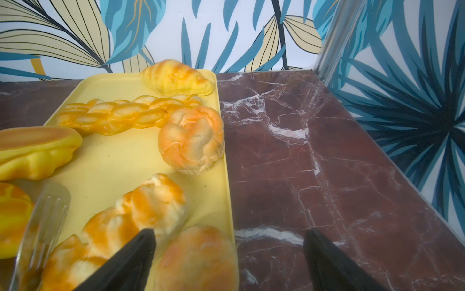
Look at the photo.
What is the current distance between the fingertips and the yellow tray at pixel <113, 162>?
The yellow tray at pixel <113, 162> is 20.4 cm away.
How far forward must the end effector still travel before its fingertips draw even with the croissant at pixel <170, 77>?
24.8 cm or so.
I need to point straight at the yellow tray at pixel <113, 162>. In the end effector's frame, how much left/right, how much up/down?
In the gripper frame, pointing the fingers straight at the yellow tray at pixel <113, 162> calls for a shift of 15.8 cm to the left and 3.3 cm down.
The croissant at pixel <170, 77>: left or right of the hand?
Hmm, left.
